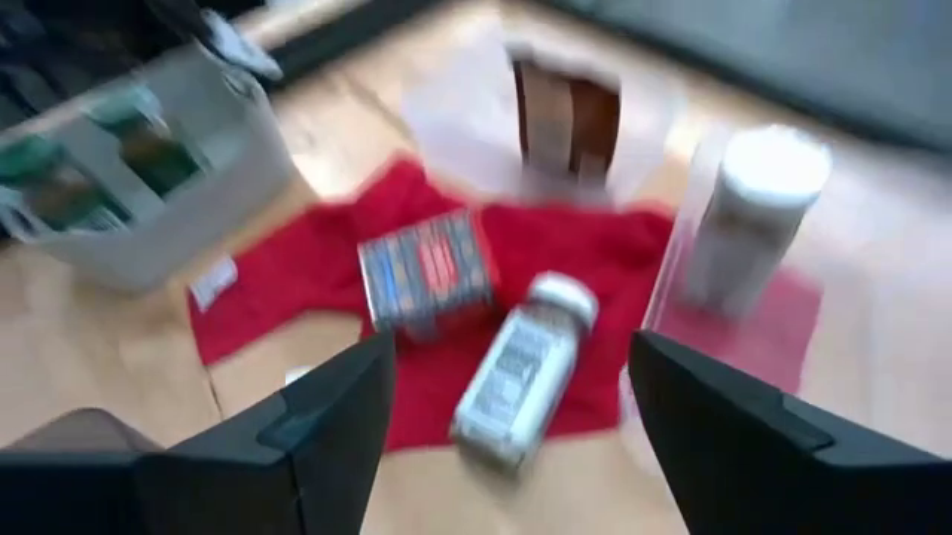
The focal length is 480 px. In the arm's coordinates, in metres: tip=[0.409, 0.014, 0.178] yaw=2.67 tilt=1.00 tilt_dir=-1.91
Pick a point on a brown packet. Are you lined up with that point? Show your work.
Brown packet: pixel (567, 95)
Going straight down, the gripper lands at: (563, 501)
Offset right in the image ≈ 0.029 m
Offset up in the image ≈ 0.207 m
Image right, in the arm's axes = (cos(yaw), sin(yaw)) = (cos(2.67), sin(2.67)) = (-0.891, 0.454)
Image up, in the arm's axes = (-sin(yaw), cos(yaw)) = (-0.454, -0.891)
Move = offset right · image right + offset up · image up = 0.029 · (-0.891, 0.454) + 0.207 · (-0.454, -0.891) = (-0.120, -0.171) m
New position = tip + move = (0.409, 0.014) + (-0.120, -0.171) = (0.289, -0.157) m
Length of the move = √((-0.120)² + (-0.171)²) = 0.209 m
Lined up (within 0.02 m)? 0.209 ≥ 0.02, so no
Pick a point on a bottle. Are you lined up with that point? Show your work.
Bottle: pixel (507, 406)
Going straight down, the gripper lands at: (563, 501)
Offset right in the image ≈ -0.023 m
Offset up in the image ≈ 0.038 m
Image right, in the arm's axes = (cos(yaw), sin(yaw)) = (cos(2.67), sin(2.67)) = (-0.891, 0.454)
Image up, in the arm's axes = (-sin(yaw), cos(yaw)) = (-0.454, -0.891)
Move = offset right · image right + offset up · image up = -0.023 · (-0.891, 0.454) + 0.038 · (-0.454, -0.891) = (0.003, -0.044) m
New position = tip + move = (0.409, 0.014) + (0.003, -0.044) = (0.412, -0.030) m
Length of the move = √(0.003² + (-0.044)²) = 0.044 m
Lined up (within 0.02 m)? 0.044 ≥ 0.02, so no
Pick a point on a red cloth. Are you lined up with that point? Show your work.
Red cloth: pixel (299, 269)
Going straight down, the gripper lands at: (563, 501)
Offset right in the image ≈ -0.178 m
Offset up in the image ≈ 0.160 m
Image right, in the arm's axes = (cos(yaw), sin(yaw)) = (cos(2.67), sin(2.67)) = (-0.891, 0.454)
Image up, in the arm's axes = (-sin(yaw), cos(yaw)) = (-0.454, -0.891)
Move = offset right · image right + offset up · image up = -0.178 · (-0.891, 0.454) + 0.160 · (-0.454, -0.891) = (0.086, -0.223) m
New position = tip + move = (0.409, 0.014) + (0.086, -0.223) = (0.495, -0.209) m
Length of the move = √(0.086² + (-0.223)²) = 0.239 m
Lined up (within 0.02 m)? 0.239 ≥ 0.02, so no
